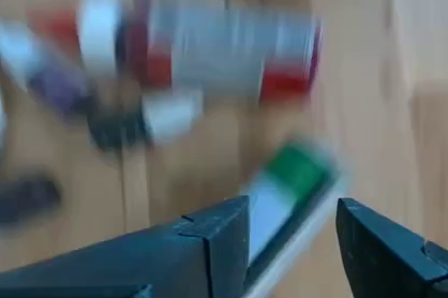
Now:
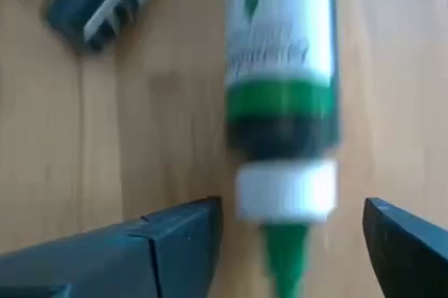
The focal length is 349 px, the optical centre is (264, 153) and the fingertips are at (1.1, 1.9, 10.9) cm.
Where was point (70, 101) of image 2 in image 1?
[115, 191]
